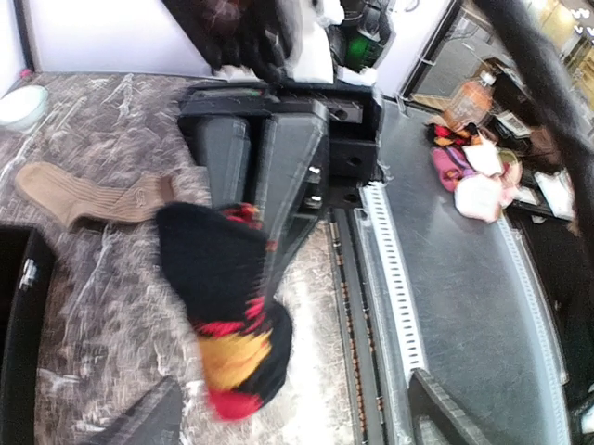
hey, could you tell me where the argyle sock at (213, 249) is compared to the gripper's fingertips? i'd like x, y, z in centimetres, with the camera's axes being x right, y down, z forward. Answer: -2.4, -4.6, -0.1
